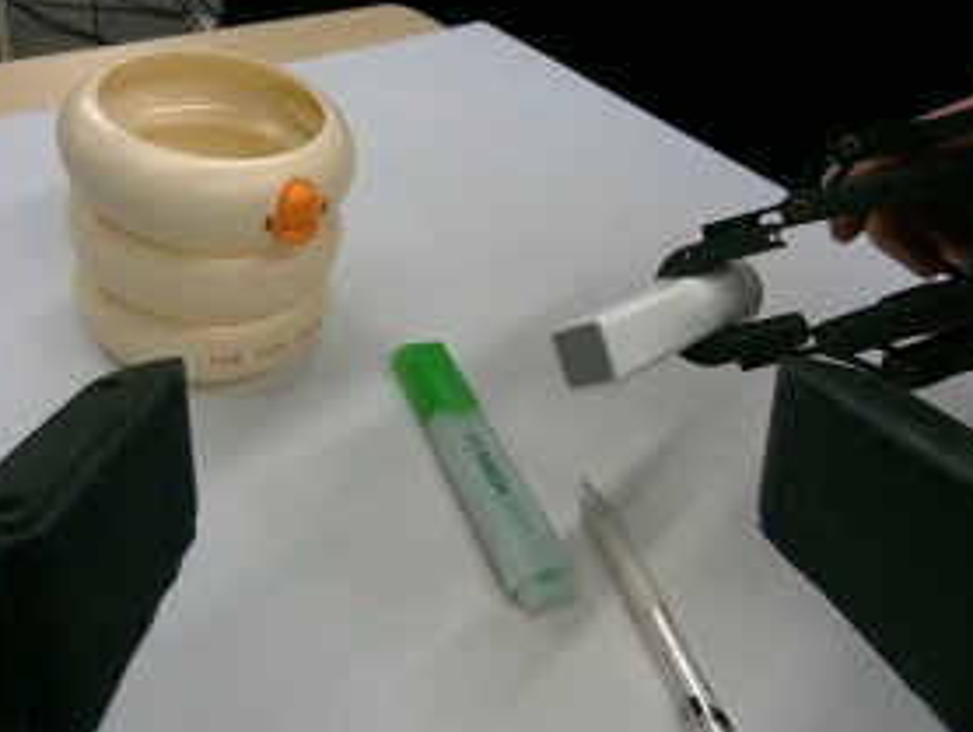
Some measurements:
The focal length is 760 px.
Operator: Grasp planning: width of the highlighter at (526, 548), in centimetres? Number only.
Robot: 2.4
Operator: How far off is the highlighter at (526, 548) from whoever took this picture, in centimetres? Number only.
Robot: 26.3
